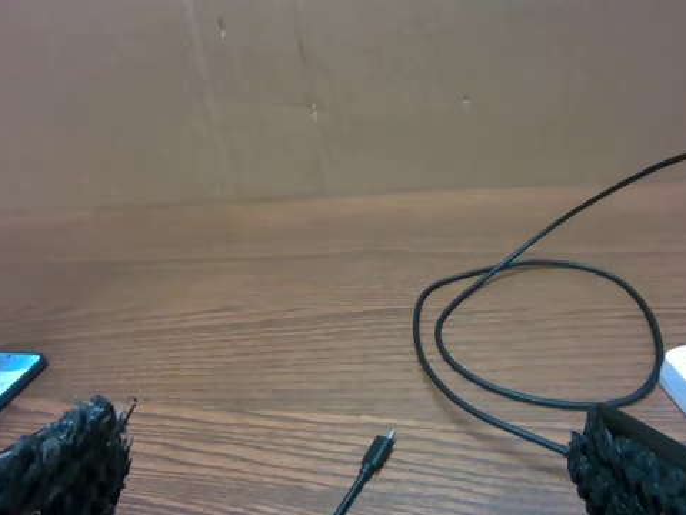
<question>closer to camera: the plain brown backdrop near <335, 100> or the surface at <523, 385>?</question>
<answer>the surface at <523, 385></answer>
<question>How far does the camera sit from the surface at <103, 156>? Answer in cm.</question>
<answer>about 69.8 centimetres</answer>
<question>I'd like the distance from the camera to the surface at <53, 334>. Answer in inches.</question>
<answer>about 17.9 inches</answer>
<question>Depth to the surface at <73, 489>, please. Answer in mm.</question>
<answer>about 81 millimetres</answer>
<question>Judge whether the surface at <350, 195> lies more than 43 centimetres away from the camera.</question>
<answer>yes</answer>
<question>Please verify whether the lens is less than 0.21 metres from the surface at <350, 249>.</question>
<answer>no</answer>
